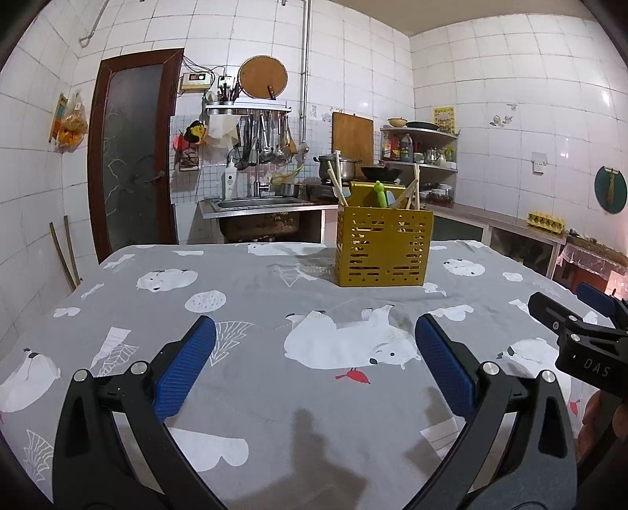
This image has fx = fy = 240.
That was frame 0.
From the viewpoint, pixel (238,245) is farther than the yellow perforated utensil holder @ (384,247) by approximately 0.187 m.
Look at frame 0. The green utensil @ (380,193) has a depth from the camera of 0.404 m.
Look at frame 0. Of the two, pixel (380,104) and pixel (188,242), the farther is pixel (380,104).
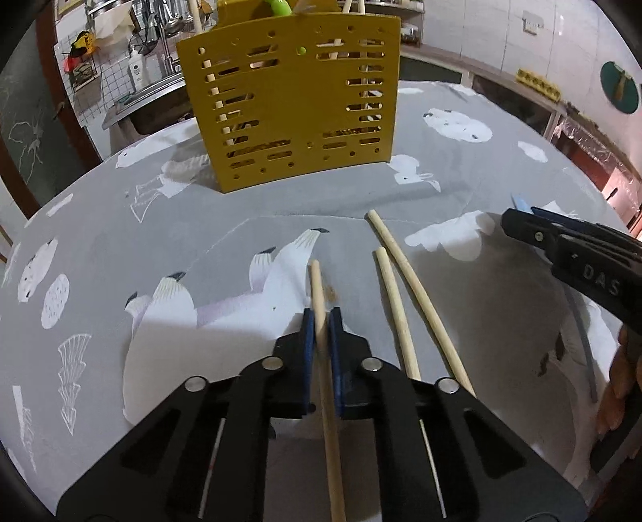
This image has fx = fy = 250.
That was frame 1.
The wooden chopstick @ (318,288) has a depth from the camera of 0.132 m.
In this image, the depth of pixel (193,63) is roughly 0.104 m.
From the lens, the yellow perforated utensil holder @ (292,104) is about 0.148 m away.
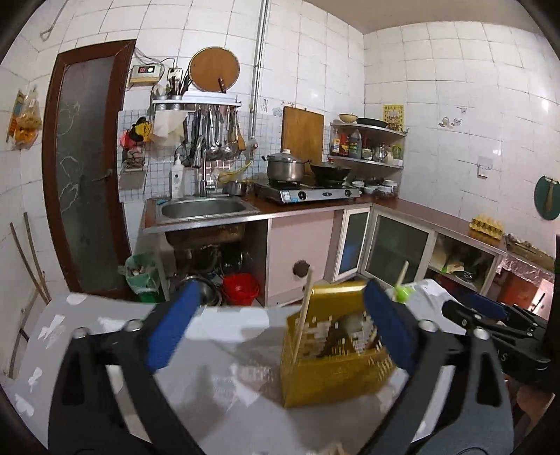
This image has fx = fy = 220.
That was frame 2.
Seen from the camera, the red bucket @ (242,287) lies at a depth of 1.302 m.
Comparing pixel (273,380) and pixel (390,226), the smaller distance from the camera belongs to pixel (273,380).
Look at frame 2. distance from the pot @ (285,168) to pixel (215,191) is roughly 0.503 m
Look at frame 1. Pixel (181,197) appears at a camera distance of 0.189 m.
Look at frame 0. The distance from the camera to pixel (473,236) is 1.365 m.
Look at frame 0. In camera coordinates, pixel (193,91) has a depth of 1.207 m.
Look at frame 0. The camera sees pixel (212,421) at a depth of 0.143 m.
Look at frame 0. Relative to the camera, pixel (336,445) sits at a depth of 0.133 m.
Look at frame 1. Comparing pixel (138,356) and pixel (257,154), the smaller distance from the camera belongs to pixel (138,356).
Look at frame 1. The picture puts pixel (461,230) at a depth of 0.155 m.
